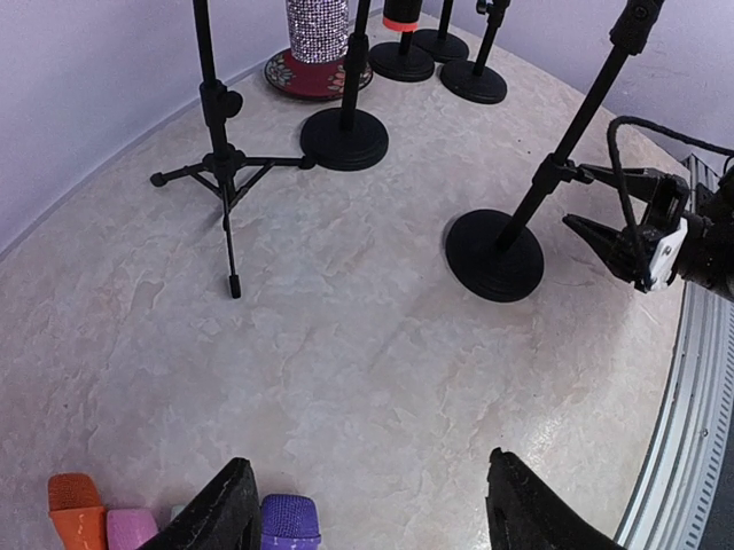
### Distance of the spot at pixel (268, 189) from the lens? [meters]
0.436 m.

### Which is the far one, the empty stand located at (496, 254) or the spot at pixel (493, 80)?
The spot at pixel (493, 80).

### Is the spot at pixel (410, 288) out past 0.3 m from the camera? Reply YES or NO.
YES.

